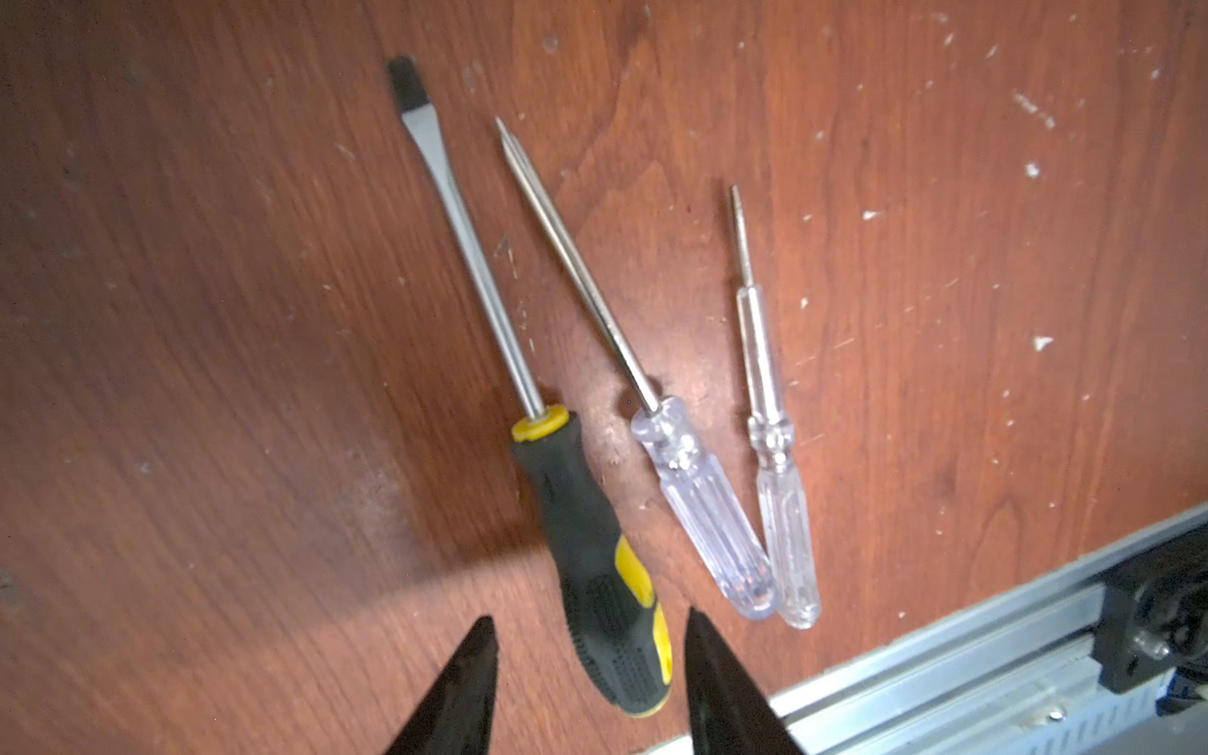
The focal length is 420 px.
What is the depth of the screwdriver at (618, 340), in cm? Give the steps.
Real span: about 14.4 cm
Endpoints: (507, 129), (764, 617)
Apparent span = sqrt((764 - 507)^2 + (617 - 129)^2) = 552 px
Distance from the camera = focal length * real span / apparent span = 420 * 14.4 / 552 = 11.0 cm
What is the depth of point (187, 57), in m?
0.08
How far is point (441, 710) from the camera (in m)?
0.06
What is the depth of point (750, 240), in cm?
11.3
